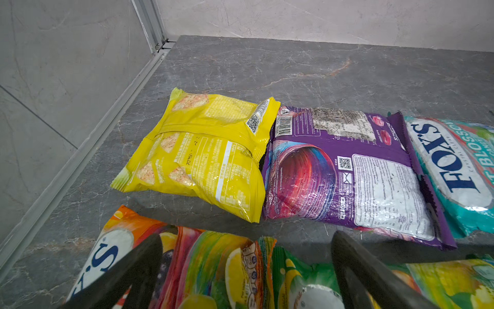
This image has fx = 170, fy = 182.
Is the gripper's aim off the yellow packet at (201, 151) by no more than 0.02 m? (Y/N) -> N
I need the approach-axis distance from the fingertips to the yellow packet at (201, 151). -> 65 mm
